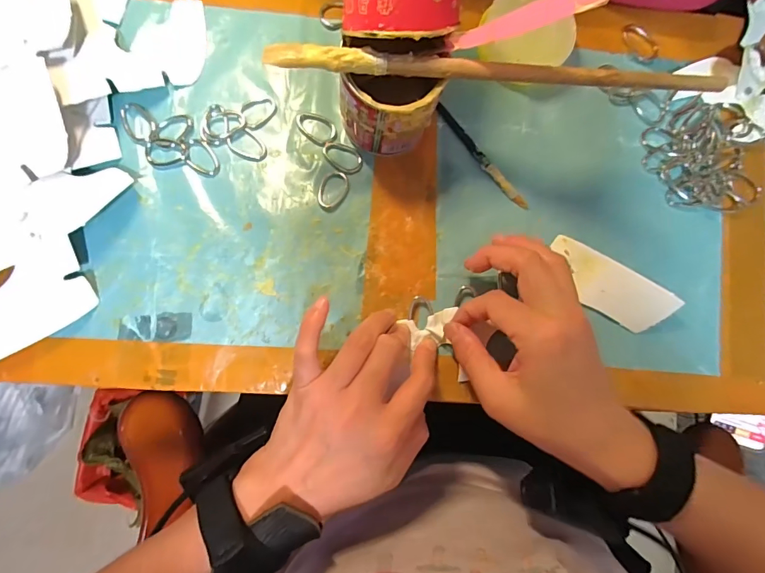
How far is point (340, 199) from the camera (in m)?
0.295
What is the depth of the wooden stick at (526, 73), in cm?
23.5
